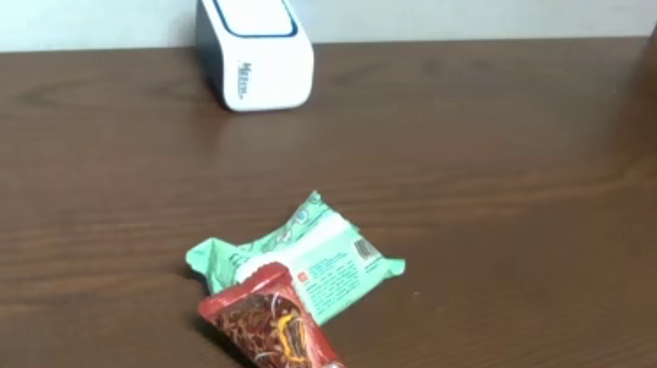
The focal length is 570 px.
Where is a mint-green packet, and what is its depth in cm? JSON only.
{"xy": [337, 264], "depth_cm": 33.9}
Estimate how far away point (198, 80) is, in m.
0.573
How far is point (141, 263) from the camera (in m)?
0.353
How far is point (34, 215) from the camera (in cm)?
37.4
